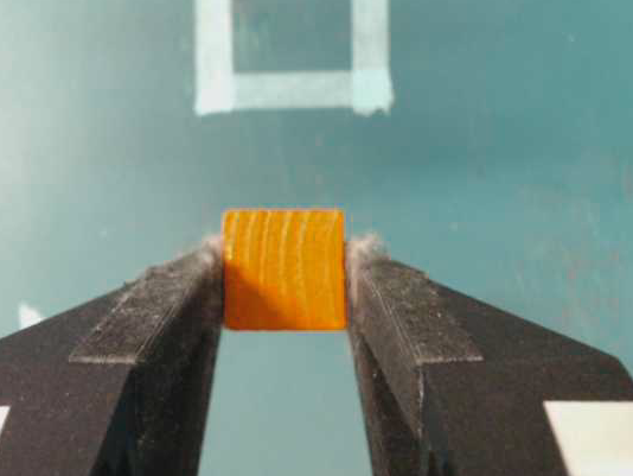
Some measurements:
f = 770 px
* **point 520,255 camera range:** 26 centimetres
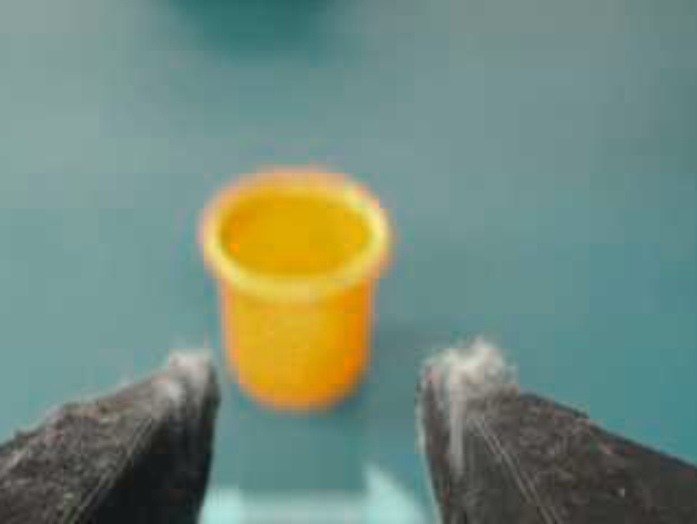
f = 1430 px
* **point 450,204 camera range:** 57 centimetres
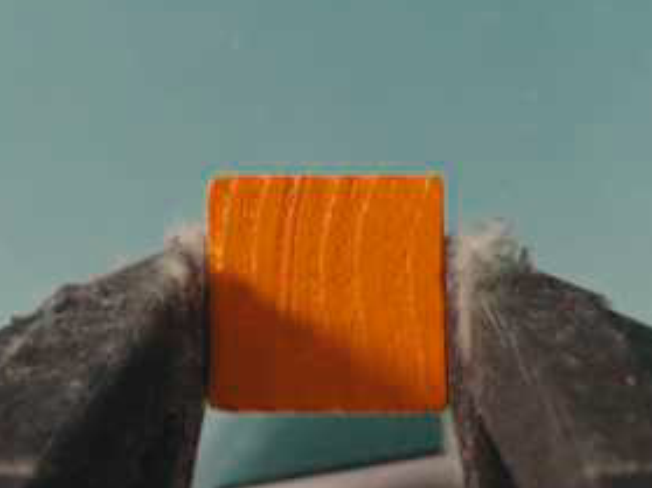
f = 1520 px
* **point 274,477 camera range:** 33 centimetres
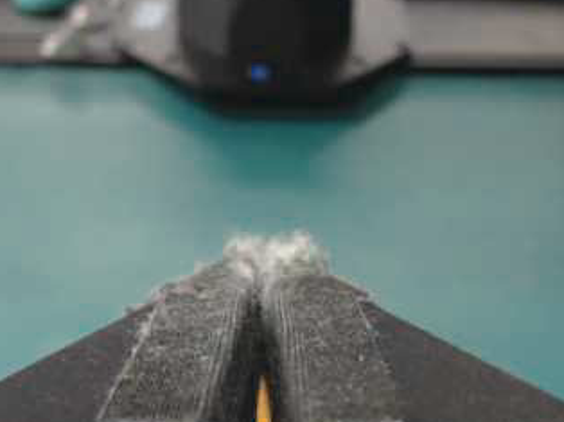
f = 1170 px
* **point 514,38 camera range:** 87 centimetres
